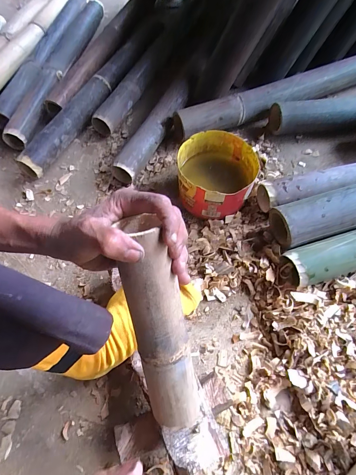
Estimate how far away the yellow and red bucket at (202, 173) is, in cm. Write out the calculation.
Endpoints: (217, 130), (217, 218)
Physical size ≈ 17.8 cm
Size in the image = 218 − 130 = 88 px
Focal length ≈ 270 px
Distance = focal length × physical size / size in the image = 270 × 17.8 / 88 = 54.6 cm
